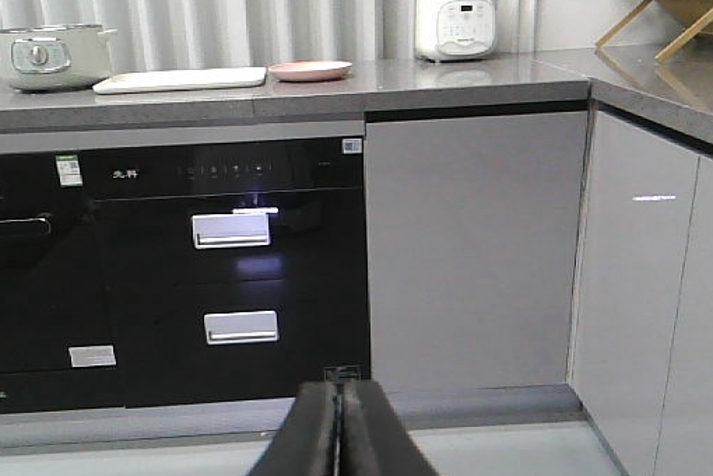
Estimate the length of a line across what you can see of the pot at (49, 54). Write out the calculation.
Actual span ~ 13.3 cm
Edge pixels: (48, 25), (51, 88)
Apparent span = sqrt((51 - 48)**2 + (88 - 25)**2) = 63 px
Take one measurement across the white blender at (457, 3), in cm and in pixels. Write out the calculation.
Actual span ~ 19.8 cm
Edge pixels: (415, 3), (495, 3)
Apparent span = 495 - 415 = 80 px
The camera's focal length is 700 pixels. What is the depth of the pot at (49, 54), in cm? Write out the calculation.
Depth = focal length * actual span / apparent span = 700 * 13.3 / 63 = 147.8 cm
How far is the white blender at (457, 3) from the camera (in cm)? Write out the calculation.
Depth = focal length * actual span / apparent span = 700 * 19.8 / 80 = 173.2 cm
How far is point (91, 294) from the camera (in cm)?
154.2
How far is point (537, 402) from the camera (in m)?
1.697
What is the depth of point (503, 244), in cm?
152.5
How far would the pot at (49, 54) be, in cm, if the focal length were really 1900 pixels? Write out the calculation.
Depth = focal length * actual span / apparent span = 1900 * 13.3 / 63 = 401.1 cm
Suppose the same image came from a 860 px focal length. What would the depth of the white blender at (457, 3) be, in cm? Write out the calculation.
Depth = focal length * actual span / apparent span = 860 * 19.8 / 80 = 212.8 cm
